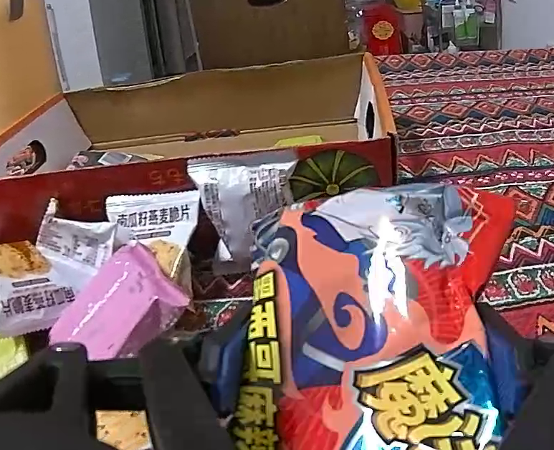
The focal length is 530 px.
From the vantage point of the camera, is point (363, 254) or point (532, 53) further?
point (532, 53)

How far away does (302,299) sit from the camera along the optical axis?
12.7 cm

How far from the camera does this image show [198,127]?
21.12 inches

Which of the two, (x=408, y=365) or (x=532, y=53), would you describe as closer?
(x=408, y=365)

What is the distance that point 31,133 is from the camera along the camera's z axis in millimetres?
463

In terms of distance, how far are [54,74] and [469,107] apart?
0.57 meters

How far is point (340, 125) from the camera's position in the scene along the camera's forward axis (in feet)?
1.69

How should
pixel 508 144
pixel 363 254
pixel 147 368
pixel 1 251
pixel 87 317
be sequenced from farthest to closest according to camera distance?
1. pixel 508 144
2. pixel 1 251
3. pixel 87 317
4. pixel 363 254
5. pixel 147 368

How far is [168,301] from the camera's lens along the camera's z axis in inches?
9.35

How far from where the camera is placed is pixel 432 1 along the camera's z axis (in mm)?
2107

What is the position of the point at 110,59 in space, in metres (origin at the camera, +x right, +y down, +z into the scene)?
(-1.009, -0.944, 2.930)

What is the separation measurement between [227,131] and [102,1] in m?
2.73

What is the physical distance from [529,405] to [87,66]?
3.08 metres

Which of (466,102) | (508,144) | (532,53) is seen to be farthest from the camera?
(532,53)

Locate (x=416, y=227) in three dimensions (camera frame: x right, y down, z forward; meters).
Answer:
(0.036, 0.001, 0.136)

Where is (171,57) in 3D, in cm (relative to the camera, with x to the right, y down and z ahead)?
(-87.7, -131.6, 409.1)

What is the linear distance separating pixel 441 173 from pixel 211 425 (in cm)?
35.8

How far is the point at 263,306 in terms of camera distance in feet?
0.42

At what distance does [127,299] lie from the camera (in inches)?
9.50

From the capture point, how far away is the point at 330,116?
0.52m

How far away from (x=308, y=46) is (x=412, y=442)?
1.25m

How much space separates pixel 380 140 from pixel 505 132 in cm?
22.1

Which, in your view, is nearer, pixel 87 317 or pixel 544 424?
pixel 544 424
